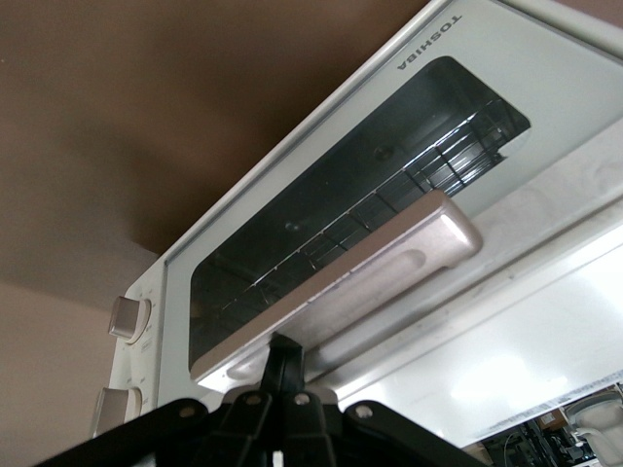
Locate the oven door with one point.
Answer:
[341,219]

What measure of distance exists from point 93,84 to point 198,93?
64 mm

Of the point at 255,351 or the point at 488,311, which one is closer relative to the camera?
the point at 488,311

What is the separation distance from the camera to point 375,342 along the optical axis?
14.6 centimetres

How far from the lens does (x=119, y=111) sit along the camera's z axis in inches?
10.08

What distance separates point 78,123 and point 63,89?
0.077 feet

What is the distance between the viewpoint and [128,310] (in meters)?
0.292

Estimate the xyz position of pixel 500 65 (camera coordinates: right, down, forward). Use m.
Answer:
(0.087, -0.079, 0.174)

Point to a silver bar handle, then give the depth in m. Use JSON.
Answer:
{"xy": [388, 263], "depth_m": 0.132}

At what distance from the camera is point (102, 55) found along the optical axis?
9.04 inches

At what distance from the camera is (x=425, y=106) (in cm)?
20.2

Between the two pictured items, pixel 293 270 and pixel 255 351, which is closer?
pixel 255 351

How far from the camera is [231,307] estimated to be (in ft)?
0.872

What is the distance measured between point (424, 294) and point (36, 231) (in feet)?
1.057

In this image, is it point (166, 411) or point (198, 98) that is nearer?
point (166, 411)

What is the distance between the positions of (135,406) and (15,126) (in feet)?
0.660

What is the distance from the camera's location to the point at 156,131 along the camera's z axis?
27.2 cm

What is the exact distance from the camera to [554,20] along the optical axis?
16.3 cm

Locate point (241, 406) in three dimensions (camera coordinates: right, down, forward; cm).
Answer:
(-2.0, 4.8, 10.3)
